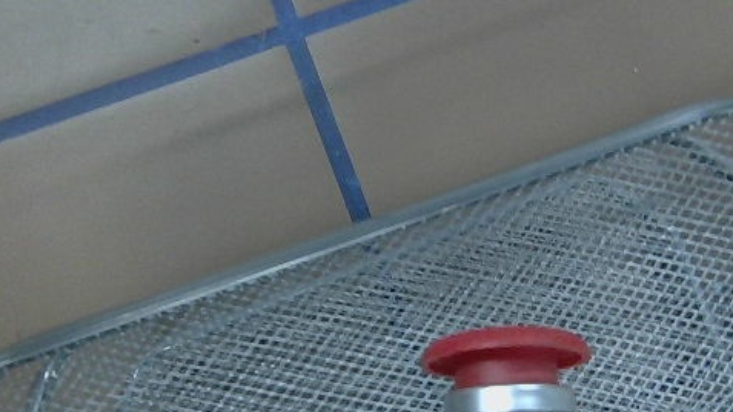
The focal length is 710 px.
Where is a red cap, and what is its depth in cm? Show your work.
Position in the image: (495, 355)
Endpoints: (421, 360), (590, 352)
Span in the image = sqrt((590 - 421)^2 + (360 - 352)^2) = 169 px
Real span ≈ 3.7 cm
Depth = focal length * real span / span in the image = 710 * 3.7 / 169 = 15.5 cm
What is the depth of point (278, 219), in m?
0.357
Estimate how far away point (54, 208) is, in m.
0.351
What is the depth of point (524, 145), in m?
0.363
